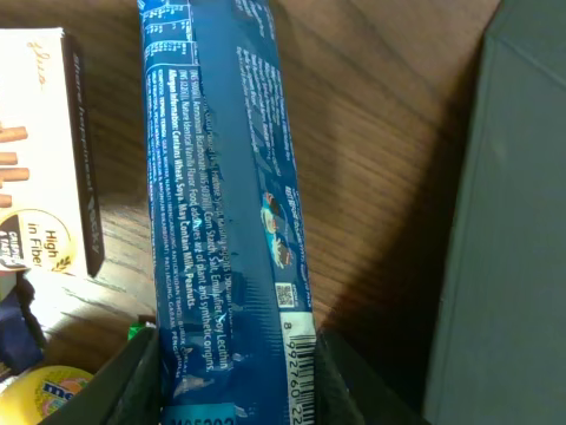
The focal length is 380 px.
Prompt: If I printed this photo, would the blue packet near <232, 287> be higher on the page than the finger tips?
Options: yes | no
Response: yes

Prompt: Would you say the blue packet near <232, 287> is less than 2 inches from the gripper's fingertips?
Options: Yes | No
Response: Yes

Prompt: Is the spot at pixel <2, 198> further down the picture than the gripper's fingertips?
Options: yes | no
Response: no

